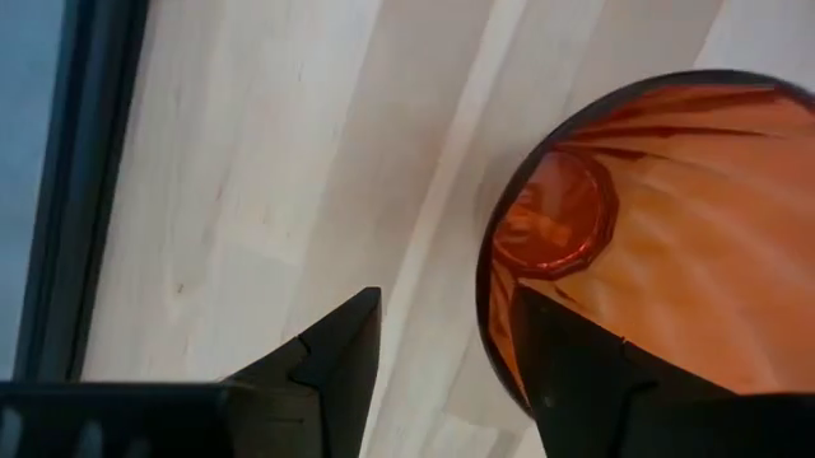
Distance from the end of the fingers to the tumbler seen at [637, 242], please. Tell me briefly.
The straight-line distance between the gripper tips and the tumbler seen at [637, 242] is 13.2cm.
